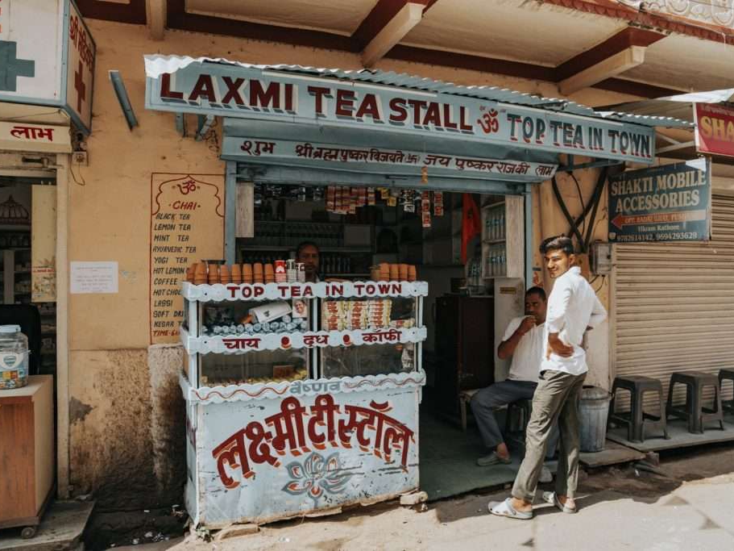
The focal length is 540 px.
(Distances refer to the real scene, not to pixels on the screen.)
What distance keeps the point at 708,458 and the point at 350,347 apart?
399 cm

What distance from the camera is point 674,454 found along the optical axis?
217 inches

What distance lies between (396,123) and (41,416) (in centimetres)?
327

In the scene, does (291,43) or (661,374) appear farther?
(661,374)

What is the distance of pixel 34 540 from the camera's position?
352cm

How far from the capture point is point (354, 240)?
8372 mm

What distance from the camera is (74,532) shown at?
363 cm

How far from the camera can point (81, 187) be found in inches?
165

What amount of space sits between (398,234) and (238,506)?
19.0 feet

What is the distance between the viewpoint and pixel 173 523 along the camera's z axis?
406 cm

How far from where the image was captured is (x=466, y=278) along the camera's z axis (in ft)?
21.6

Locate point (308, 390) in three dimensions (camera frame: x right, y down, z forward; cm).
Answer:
(-42, 81, 384)

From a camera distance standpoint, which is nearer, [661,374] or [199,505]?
[199,505]

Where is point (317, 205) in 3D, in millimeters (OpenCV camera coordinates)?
(-742, -1042, 8084)

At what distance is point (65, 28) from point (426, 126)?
2.47 metres

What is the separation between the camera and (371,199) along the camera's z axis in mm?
5570

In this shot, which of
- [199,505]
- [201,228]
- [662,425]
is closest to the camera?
[199,505]

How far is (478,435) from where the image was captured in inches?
223

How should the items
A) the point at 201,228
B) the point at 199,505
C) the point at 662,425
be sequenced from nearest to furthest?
the point at 199,505 → the point at 201,228 → the point at 662,425

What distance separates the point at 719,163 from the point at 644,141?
239cm

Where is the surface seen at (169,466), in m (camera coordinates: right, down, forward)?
(-1.58, 1.53, 4.38)

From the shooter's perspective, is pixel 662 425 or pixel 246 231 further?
pixel 662 425

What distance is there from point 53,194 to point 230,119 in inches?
58.5
